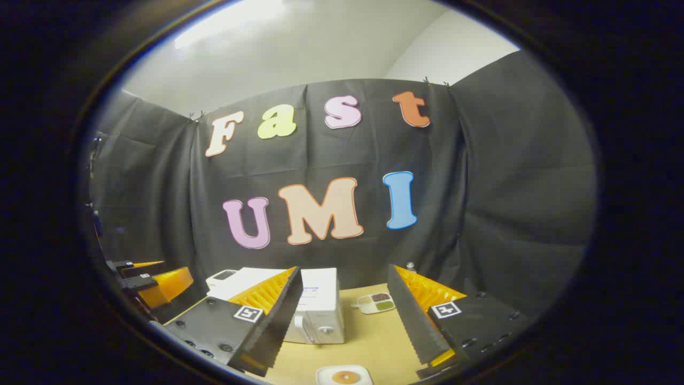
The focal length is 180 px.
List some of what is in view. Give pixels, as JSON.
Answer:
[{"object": "white dish", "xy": [344, 376]}]

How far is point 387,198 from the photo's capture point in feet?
2.585

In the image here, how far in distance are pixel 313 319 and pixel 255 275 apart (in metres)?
0.338

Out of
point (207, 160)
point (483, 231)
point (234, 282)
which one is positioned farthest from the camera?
point (207, 160)

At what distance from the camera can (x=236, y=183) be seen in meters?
0.769

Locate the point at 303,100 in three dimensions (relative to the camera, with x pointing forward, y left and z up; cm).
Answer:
(78.6, 21.1, 60.4)

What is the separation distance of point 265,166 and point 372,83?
32.88 inches

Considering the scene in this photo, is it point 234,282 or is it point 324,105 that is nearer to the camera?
point 234,282

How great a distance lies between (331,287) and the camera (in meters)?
0.466

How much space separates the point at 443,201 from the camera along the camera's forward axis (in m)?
0.782

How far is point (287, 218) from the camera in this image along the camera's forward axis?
78.2cm

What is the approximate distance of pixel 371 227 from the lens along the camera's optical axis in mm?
787

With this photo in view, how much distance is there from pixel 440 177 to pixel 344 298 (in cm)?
84.5

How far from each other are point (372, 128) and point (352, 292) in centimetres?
95.4

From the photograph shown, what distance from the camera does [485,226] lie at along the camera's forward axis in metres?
0.631

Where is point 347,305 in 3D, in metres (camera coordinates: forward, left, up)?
(0.633, -0.025, -0.560)

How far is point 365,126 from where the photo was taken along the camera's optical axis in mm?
793

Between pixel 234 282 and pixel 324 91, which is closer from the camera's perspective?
pixel 234 282
